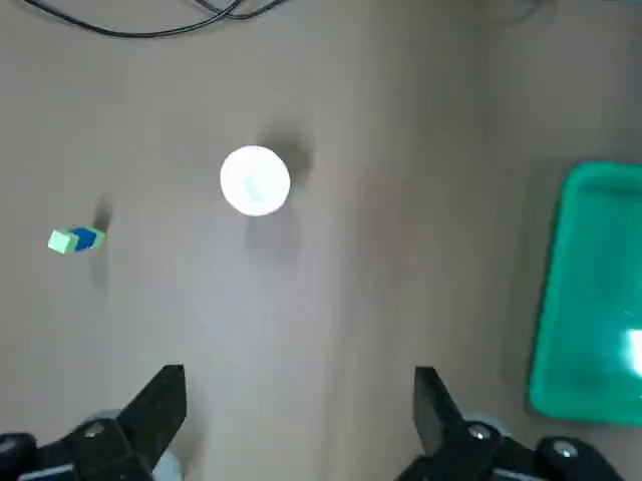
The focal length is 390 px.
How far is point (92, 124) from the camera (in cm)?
50.3
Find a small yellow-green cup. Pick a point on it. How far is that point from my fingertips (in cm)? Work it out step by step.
Where the fingertips would meet: pixel (302, 372), depth ≈ 15.6 cm
Small yellow-green cup: pixel (254, 181), depth ≈ 42.3 cm
Ahead = object depth - fingertip depth = 42.3 - 15.6 = 26.7 cm
Right of the fingertips ≈ -6.6 cm
Down from the fingertips ≈ -12.0 cm
Total distance = sqrt(ahead^2 + right^2 + down^2) = sqrt(26.7^2 + (-6.6)^2 + (-12.0)^2) = 30.0 cm
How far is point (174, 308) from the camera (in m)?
0.530
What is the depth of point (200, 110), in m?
0.499
